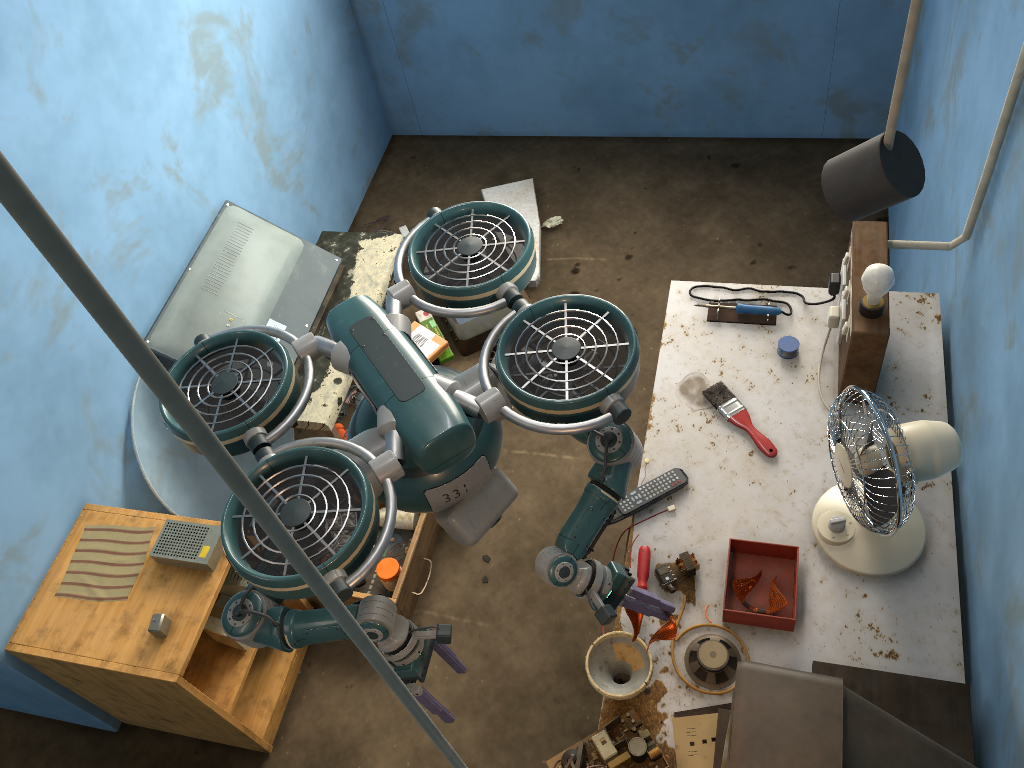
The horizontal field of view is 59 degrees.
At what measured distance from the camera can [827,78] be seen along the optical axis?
336.5 cm

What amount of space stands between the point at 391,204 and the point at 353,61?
582mm

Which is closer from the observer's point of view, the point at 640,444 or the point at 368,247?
the point at 640,444

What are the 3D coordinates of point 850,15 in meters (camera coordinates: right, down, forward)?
(1.187, -1.292, 3.152)

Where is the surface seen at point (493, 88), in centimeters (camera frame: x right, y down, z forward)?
(-7.7, -122.7, 373.4)

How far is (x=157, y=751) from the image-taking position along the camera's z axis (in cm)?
250.5

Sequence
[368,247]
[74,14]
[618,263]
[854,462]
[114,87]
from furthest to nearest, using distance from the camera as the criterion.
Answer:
[618,263] > [368,247] > [114,87] > [74,14] > [854,462]

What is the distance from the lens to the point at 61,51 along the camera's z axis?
215.7cm

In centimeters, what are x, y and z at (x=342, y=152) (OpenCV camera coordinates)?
(-67.8, -92.6, 359.7)

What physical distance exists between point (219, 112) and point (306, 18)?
2.241 feet

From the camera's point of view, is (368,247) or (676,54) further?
(676,54)

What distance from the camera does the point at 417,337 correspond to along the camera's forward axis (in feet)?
10.450

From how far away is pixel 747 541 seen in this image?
1741 millimetres

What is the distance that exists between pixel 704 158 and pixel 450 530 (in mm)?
2508

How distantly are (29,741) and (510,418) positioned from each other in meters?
2.042

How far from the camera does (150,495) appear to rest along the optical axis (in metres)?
2.611

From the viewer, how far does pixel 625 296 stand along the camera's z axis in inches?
127.61

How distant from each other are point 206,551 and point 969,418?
5.614 ft

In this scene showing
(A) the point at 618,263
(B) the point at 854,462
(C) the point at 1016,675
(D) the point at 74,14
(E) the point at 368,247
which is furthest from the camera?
(A) the point at 618,263

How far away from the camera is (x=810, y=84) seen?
3.400m

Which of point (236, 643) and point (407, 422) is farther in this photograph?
point (236, 643)

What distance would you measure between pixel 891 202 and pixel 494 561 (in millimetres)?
1811

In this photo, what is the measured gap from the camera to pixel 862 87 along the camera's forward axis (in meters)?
3.362
